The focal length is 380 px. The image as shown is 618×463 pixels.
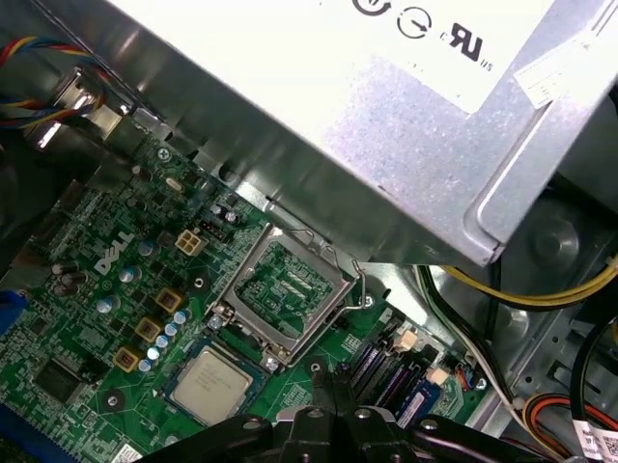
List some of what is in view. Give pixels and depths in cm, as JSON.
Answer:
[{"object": "cpu", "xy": [214, 381], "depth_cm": 19.2}, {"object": "power supply", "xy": [386, 125], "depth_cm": 6.2}]

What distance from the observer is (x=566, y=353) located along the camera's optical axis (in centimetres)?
20.4

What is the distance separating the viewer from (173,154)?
8.11 inches

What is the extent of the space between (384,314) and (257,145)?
13.4 cm

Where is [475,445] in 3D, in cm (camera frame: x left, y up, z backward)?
(-4.4, -5.4, -9.9)

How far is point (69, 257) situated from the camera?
20.2cm

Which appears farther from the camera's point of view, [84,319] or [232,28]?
[84,319]

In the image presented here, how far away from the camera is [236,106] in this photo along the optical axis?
0.072m

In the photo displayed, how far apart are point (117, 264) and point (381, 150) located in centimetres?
18.2

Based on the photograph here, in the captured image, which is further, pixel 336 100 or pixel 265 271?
pixel 265 271

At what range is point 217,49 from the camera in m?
0.063

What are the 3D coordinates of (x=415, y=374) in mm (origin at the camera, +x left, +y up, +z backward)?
(-53, -68, -187)

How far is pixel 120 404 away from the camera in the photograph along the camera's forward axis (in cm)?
19.6

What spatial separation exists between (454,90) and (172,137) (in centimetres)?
18.3

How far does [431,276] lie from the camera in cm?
19.8

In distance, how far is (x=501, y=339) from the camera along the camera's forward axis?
0.691 ft

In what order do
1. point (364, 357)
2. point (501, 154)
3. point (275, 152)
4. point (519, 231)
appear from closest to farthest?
point (501, 154)
point (275, 152)
point (364, 357)
point (519, 231)

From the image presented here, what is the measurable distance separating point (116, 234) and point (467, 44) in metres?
0.192
